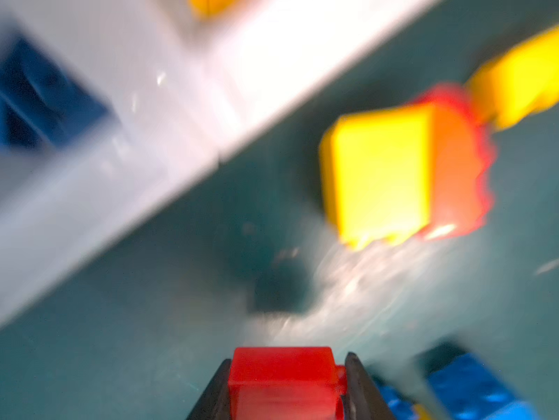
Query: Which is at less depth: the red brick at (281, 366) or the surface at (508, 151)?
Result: red brick at (281, 366)
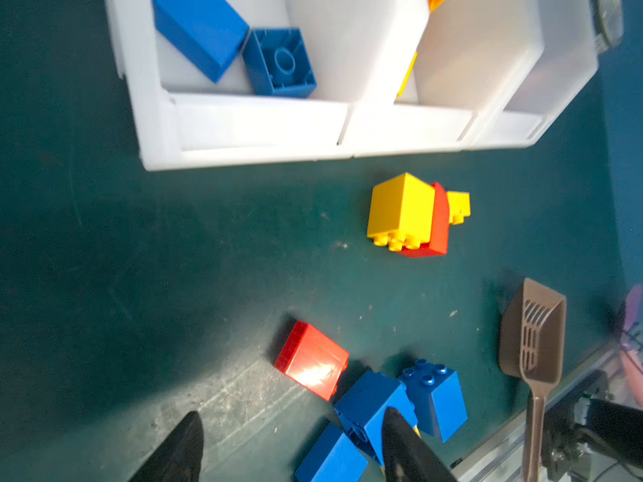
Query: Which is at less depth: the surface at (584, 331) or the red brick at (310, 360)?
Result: red brick at (310, 360)
